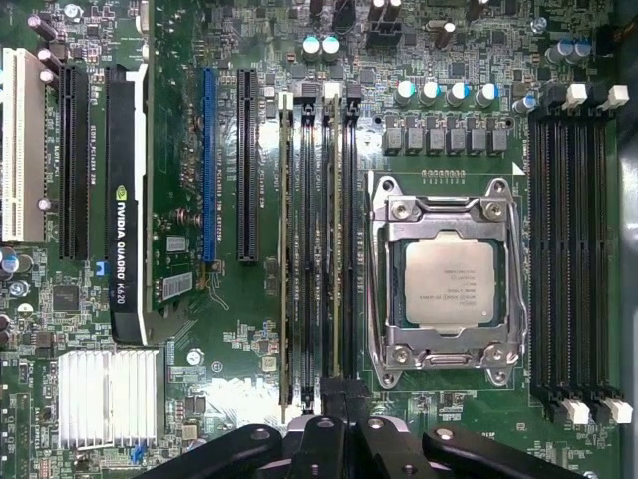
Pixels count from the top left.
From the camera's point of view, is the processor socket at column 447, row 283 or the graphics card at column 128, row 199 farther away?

the processor socket

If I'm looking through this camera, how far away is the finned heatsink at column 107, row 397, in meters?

about 0.177m

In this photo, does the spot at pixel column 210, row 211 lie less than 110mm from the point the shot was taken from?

nope

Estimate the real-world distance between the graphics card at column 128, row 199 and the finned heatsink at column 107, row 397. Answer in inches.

about 4.2in

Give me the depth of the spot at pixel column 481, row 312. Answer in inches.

about 7.4in

